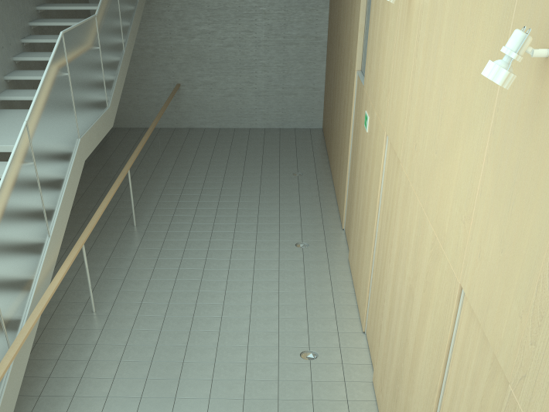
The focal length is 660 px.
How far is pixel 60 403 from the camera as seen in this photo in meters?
5.82

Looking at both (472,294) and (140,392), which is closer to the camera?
(472,294)

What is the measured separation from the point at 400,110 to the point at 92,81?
4301 mm

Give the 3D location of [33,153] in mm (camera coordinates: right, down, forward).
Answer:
(-2165, -449, 6349)

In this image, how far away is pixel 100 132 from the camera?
28.9 ft

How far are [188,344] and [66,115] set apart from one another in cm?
267

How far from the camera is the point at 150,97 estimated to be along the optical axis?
606 inches

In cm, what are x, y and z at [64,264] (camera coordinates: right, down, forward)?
(-208, 55, 666)

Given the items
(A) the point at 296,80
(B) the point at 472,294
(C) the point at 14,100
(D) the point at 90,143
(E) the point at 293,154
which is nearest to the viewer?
(B) the point at 472,294

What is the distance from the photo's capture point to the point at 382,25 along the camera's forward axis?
280 inches

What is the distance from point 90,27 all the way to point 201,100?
676 cm

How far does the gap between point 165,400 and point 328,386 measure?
1564 millimetres

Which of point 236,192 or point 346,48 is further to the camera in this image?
point 236,192

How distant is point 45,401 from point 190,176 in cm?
689

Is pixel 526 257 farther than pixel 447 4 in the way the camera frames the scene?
No

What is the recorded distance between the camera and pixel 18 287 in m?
5.65

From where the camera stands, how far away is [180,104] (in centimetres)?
1544

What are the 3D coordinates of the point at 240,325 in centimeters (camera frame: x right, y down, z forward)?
(-37, 126, 727)

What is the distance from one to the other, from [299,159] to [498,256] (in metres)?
10.5

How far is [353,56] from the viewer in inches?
380

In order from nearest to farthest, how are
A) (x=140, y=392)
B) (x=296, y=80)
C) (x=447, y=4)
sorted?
(x=447, y=4) → (x=140, y=392) → (x=296, y=80)

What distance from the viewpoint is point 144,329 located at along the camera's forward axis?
23.5 feet

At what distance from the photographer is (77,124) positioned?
309 inches
